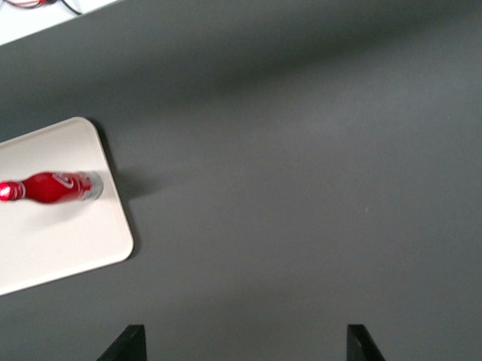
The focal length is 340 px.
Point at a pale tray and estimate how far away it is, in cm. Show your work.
Position in the image: (32, 243)
Edge pixels: (17, 138), (57, 278)
Size in the image = √((57 - 17)² + (278 - 138)²) = 146 px
Real size ≈ 26.7 cm
Depth = focal length × real size / size in the image = 340 × 26.7 / 146 = 62.2 cm
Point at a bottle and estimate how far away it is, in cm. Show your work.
Position in the image: (48, 186)
Edge pixels: (48, 172), (48, 203)
Size in the image = 203 - 172 = 31 px
Real size ≈ 4.5 cm
Depth = focal length × real size / size in the image = 340 × 4.5 / 31 = 49.4 cm
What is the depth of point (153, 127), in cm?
59.3
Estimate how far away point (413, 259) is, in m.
0.58
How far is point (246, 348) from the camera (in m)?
0.63
